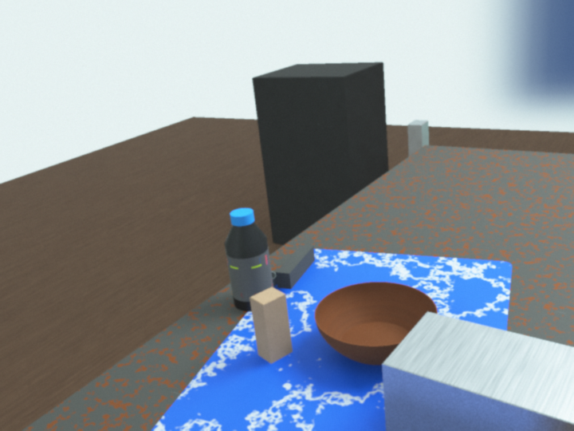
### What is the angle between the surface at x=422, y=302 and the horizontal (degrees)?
71

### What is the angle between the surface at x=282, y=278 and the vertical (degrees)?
0

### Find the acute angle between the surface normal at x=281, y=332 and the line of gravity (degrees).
90

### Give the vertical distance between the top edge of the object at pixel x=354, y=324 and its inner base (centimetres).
4

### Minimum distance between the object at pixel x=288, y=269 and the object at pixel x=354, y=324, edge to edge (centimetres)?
12

